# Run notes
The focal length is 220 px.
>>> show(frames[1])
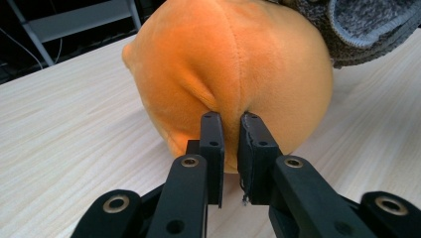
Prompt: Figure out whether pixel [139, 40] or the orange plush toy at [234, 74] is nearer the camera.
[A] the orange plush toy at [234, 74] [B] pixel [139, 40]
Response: A

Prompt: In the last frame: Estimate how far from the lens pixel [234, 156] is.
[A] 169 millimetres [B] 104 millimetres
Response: B

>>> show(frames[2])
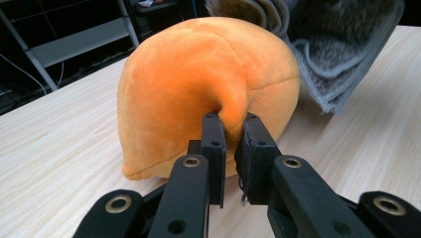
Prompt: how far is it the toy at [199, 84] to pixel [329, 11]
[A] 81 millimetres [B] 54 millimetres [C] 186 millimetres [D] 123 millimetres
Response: D

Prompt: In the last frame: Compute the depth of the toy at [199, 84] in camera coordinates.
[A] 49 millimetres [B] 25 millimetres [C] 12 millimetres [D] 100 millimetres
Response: D

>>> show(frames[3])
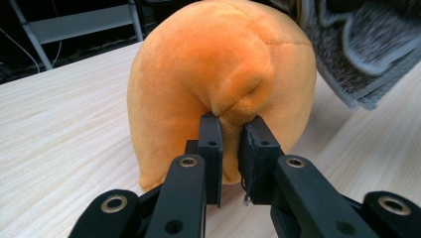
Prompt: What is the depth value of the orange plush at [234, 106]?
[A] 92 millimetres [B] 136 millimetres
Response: A

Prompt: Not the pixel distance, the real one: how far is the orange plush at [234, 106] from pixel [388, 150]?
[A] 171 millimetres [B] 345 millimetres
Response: A

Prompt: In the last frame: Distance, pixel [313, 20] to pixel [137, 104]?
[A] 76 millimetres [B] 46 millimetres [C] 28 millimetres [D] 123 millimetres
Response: D

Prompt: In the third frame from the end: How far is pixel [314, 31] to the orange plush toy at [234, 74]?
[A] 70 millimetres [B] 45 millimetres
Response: A

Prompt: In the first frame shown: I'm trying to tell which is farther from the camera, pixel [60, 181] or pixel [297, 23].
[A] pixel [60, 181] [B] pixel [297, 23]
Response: A

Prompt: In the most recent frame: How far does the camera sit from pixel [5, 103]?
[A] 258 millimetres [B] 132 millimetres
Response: A

